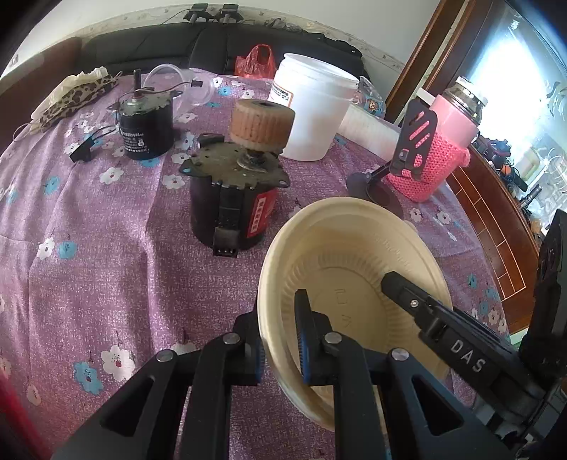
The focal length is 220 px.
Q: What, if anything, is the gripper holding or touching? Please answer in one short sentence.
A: The gripper is holding a cream-coloured bowl.
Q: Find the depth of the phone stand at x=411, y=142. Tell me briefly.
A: Measured from the camera, the phone stand at x=411, y=142 is 172 millimeters away.
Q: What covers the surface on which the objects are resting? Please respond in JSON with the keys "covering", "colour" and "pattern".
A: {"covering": "cloth", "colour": "purple", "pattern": "flowers"}
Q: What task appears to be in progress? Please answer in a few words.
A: Picking up or moving a bowl.
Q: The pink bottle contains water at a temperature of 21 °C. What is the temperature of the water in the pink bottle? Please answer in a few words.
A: 21 °C
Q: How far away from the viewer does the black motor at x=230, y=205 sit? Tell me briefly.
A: Relative to the camera, the black motor at x=230, y=205 sits at a depth of 115 millimeters.
